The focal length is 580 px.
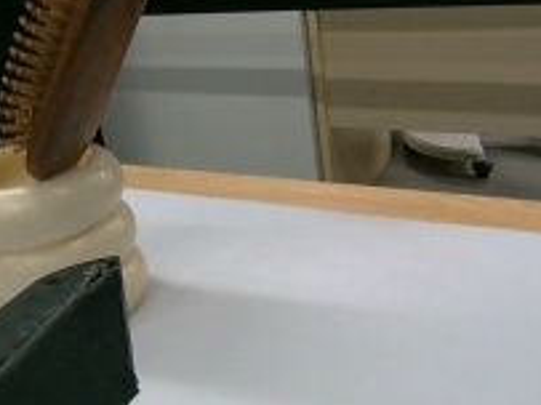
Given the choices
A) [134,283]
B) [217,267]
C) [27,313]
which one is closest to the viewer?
[27,313]

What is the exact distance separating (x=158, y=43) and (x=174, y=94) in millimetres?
142

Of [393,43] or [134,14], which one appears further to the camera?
[393,43]

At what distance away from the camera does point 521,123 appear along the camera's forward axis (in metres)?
1.372

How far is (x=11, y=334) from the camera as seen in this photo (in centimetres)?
7.3

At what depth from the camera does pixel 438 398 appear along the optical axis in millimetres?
262

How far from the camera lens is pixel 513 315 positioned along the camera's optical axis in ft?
1.016

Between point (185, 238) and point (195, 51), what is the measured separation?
127.8 centimetres

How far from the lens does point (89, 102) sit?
30.8cm

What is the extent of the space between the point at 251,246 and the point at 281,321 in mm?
99

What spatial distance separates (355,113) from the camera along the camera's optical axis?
5.137 feet

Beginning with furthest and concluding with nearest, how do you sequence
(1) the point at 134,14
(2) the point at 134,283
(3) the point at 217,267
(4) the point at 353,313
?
(3) the point at 217,267 → (2) the point at 134,283 → (4) the point at 353,313 → (1) the point at 134,14

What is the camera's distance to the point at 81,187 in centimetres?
32.7

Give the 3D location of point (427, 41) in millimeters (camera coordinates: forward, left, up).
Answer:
(1378, -379, 386)

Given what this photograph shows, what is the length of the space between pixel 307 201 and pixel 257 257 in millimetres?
133

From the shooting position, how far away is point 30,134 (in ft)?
1.005

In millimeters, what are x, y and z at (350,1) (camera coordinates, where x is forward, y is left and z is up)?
(1110, -154, 379)

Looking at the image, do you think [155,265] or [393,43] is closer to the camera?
[155,265]

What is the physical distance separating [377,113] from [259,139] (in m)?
0.345

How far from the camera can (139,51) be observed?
1.732 metres

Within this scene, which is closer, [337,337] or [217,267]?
[337,337]

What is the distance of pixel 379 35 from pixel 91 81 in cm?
123.5

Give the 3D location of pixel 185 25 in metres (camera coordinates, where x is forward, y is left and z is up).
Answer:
(1.629, 0.221, 0.473)
